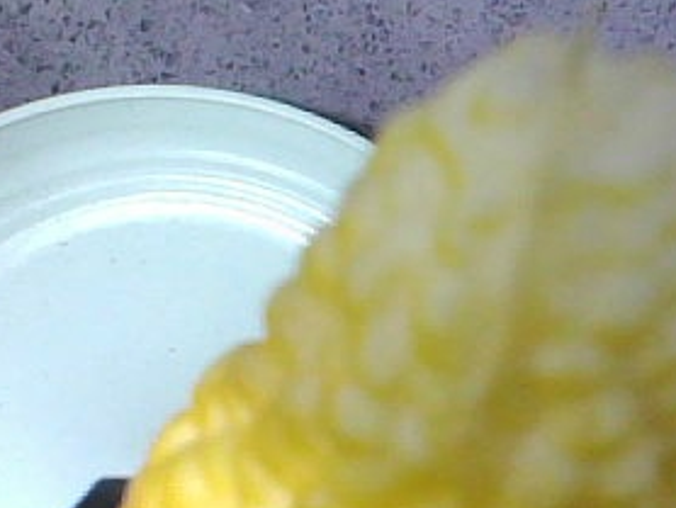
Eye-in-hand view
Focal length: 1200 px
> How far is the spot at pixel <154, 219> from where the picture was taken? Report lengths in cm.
roughly 30.5 cm
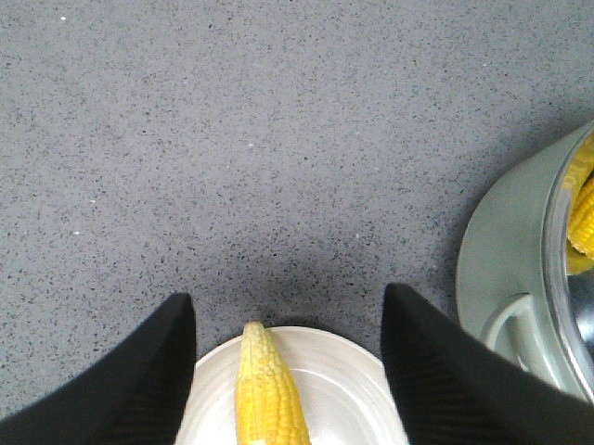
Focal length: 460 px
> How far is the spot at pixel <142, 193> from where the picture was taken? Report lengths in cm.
roughly 38.1 cm
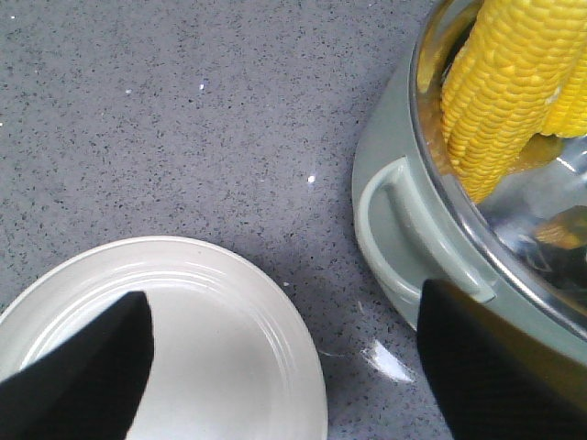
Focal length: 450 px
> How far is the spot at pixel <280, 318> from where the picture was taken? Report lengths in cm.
roughly 27.7 cm
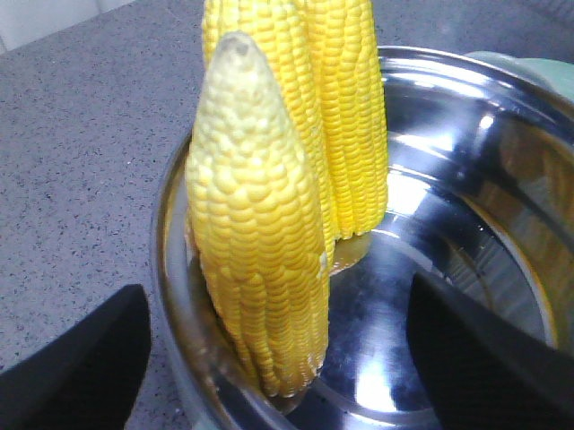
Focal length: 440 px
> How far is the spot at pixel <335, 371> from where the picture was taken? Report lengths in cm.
roughly 24.1 cm
